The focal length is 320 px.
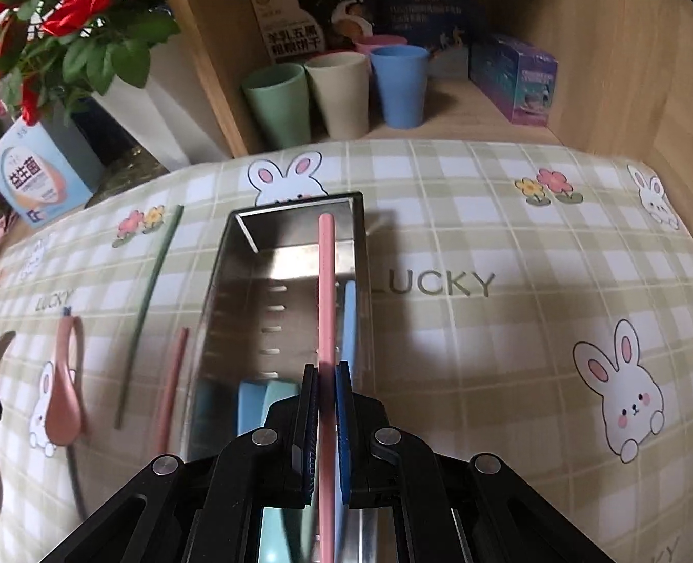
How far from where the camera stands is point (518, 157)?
0.936ft

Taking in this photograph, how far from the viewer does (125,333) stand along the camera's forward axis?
215 mm

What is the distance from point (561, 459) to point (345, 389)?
143 mm

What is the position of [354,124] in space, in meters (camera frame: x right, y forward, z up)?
(0.012, 0.356, 0.194)

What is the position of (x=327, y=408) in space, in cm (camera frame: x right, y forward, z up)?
(-0.7, 11.2, -4.8)

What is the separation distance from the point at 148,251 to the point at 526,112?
505 millimetres

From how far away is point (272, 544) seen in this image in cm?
11.0

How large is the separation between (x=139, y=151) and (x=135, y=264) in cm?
39.5

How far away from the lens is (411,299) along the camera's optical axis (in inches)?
7.95

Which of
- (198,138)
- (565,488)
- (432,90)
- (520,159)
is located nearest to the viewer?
(565,488)

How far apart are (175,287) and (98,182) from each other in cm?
43.5

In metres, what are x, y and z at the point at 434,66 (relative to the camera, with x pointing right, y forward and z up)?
(0.164, 0.460, 0.387)

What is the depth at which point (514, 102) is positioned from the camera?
0.341 metres

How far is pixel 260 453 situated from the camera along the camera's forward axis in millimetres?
67

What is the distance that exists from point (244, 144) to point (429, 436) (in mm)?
317

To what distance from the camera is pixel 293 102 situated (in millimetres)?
302

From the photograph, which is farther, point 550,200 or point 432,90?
point 432,90

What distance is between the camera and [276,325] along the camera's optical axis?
203mm

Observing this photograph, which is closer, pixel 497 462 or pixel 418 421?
pixel 497 462

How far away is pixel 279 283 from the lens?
224mm

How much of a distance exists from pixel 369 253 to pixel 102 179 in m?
0.565

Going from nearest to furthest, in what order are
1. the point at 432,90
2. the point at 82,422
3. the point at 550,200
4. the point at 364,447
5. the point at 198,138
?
the point at 364,447, the point at 82,422, the point at 550,200, the point at 198,138, the point at 432,90

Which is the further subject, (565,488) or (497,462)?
(565,488)
